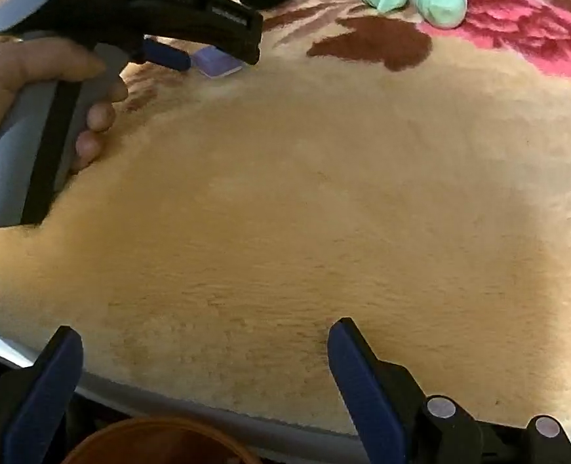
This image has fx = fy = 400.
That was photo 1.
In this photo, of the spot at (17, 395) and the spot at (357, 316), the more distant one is the spot at (357, 316).
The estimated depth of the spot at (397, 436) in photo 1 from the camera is 74mm.
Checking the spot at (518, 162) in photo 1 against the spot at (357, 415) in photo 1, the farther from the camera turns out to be the spot at (518, 162) in photo 1.
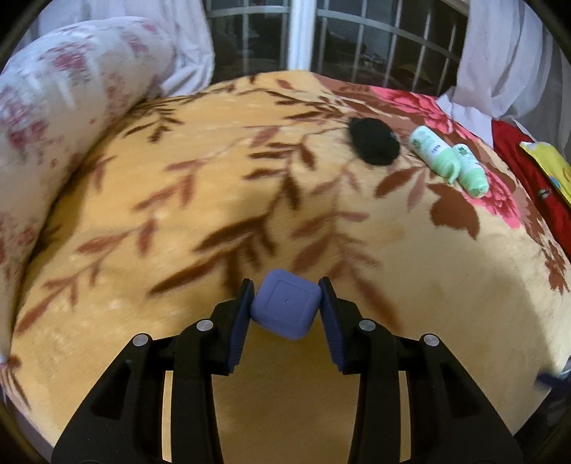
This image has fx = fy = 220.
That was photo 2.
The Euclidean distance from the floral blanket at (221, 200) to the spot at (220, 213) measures 15mm.
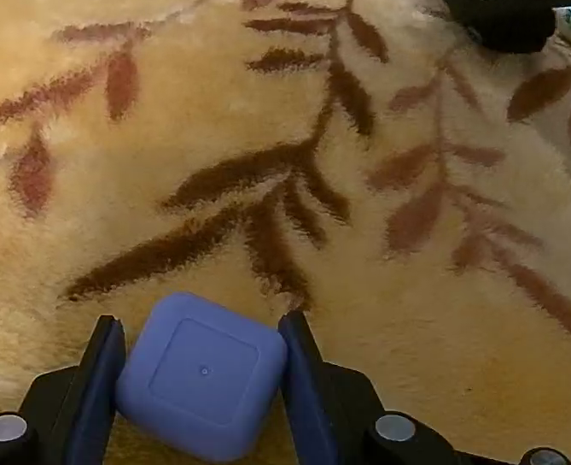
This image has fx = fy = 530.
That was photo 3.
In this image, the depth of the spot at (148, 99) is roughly 200mm.
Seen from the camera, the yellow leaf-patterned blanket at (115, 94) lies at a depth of 200mm.
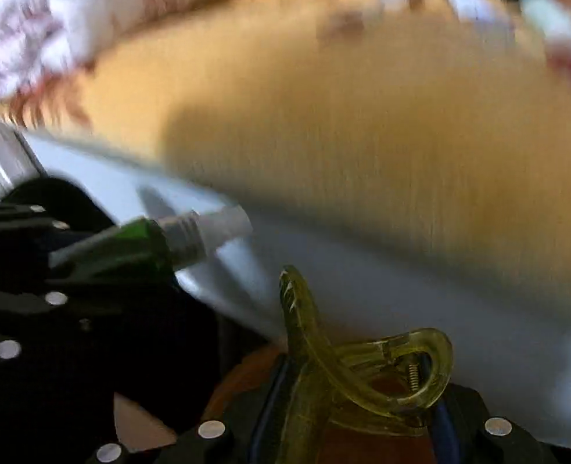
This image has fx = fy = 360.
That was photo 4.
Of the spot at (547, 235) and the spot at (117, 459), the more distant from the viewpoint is the spot at (547, 235).
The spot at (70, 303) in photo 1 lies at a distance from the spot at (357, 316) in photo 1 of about 119mm.
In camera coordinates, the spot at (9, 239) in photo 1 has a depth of 176mm.
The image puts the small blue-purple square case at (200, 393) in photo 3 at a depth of 97mm.
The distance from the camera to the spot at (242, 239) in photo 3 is 161mm.
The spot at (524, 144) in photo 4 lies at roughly 105mm from the camera.
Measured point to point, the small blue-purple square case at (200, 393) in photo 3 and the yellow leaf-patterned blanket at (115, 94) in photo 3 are 144mm apart.
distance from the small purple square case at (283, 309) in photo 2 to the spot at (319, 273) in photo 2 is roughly 60mm
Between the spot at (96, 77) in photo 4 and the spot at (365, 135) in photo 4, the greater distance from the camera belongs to the spot at (96, 77) in photo 4.
